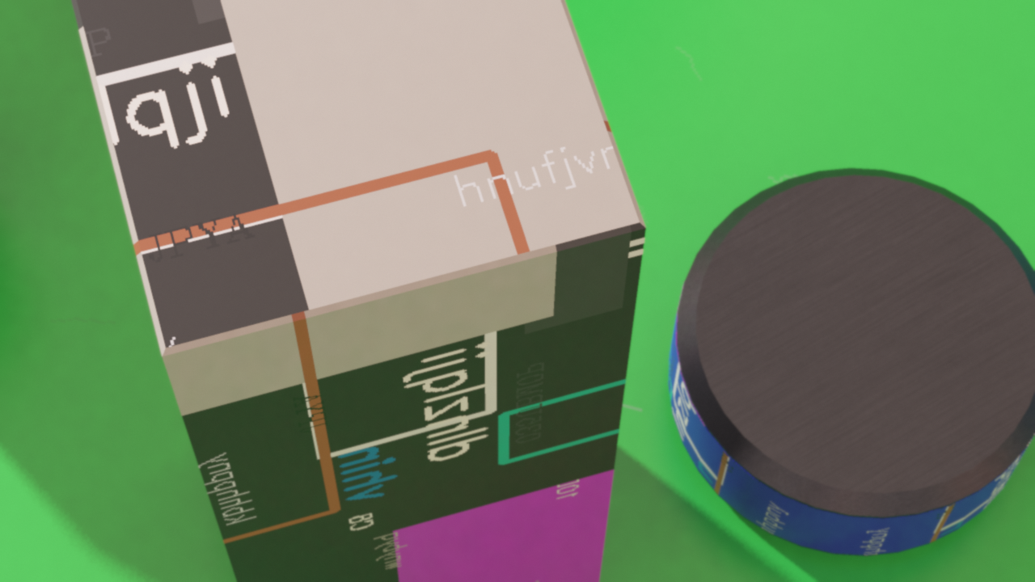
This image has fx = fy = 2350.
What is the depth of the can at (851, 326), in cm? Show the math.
Real span ≈ 8.8 cm
Edges: (851, 167), (851, 554)
Apparent span = 554 - 167 = 387 px
Depth = focal length × real span / apparent span = 2350 × 8.8 / 387 = 53.4 cm
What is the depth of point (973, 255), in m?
0.528
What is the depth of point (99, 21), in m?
0.356
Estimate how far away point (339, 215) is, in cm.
34.2
